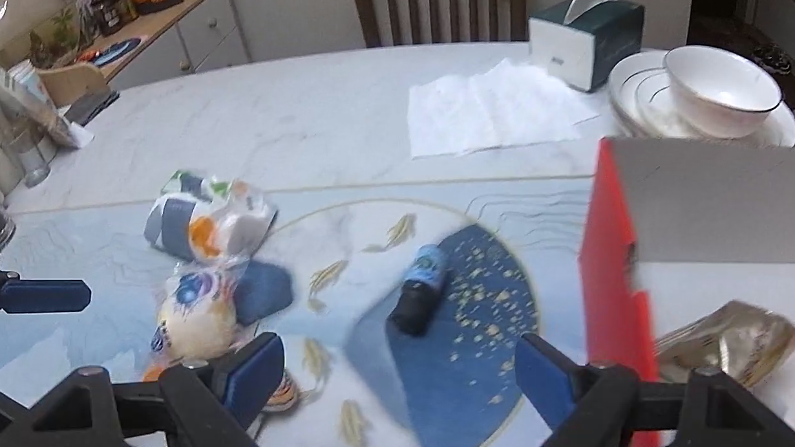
- Cutting the print down the middle and keeping only the right piece, would you still have most of the tissue box at (578,51)?
= yes
- If a grasp were aimed at the exact centre of this view, on which side of the tissue box at (578,51) would the gripper close, left or right?
= left
